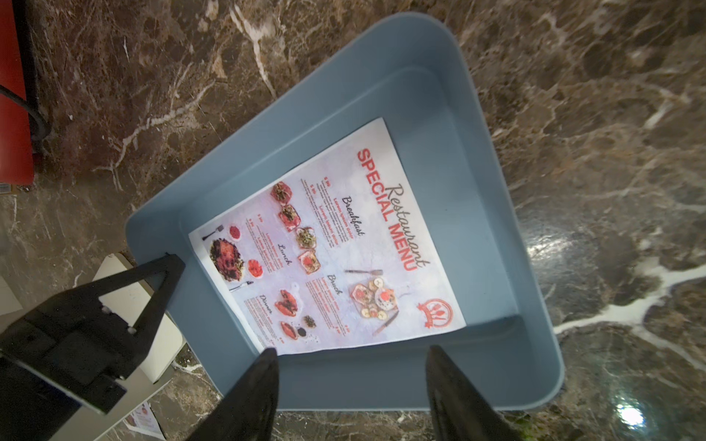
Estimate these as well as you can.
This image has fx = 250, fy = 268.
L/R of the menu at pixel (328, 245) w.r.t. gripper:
left
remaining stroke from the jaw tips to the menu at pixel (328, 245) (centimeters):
9.6
